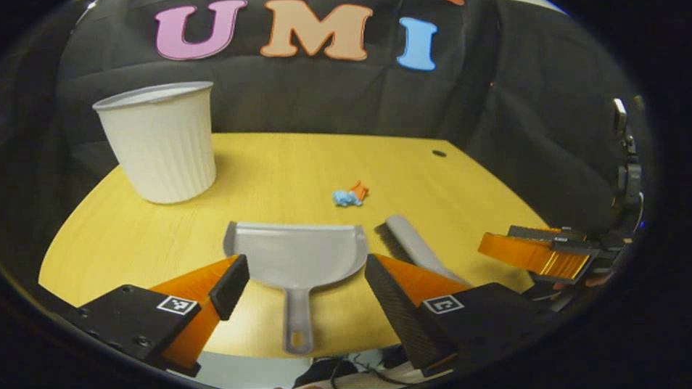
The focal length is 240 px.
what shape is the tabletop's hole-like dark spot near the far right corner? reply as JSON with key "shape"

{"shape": "oval"}

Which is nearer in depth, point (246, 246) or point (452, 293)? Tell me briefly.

I'd say point (452, 293).

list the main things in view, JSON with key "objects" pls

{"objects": ["white bin", "dustpan", "brush", "small blue and orange scraps", "table", "colored letters", "black backdrop", "orange and black grippers"]}

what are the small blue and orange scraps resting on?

the wooden table

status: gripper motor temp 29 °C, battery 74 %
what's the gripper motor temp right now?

29 °C

